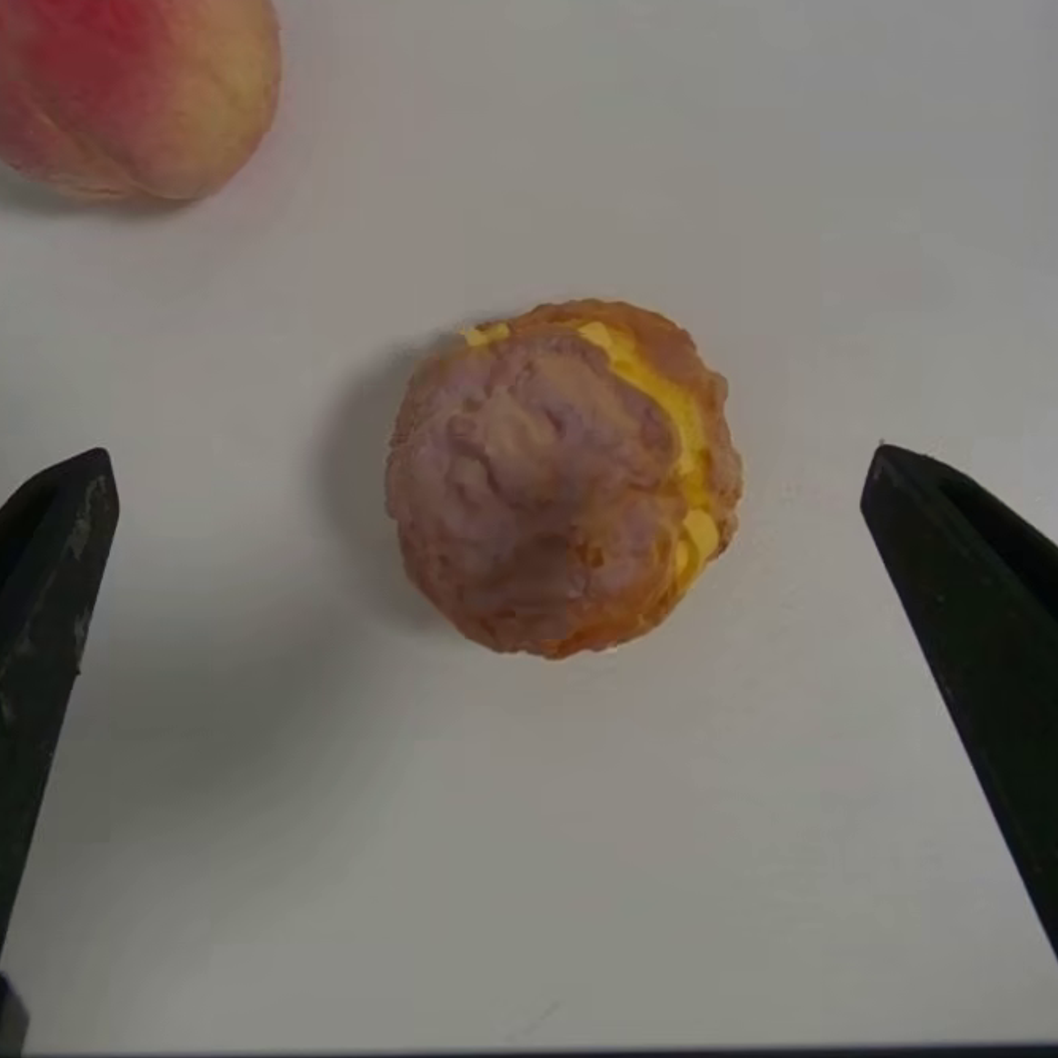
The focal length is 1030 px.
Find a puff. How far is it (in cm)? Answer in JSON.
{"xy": [565, 478], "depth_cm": 19.0}
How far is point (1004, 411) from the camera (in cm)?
23.7
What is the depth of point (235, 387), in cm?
26.3
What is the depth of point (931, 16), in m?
0.242
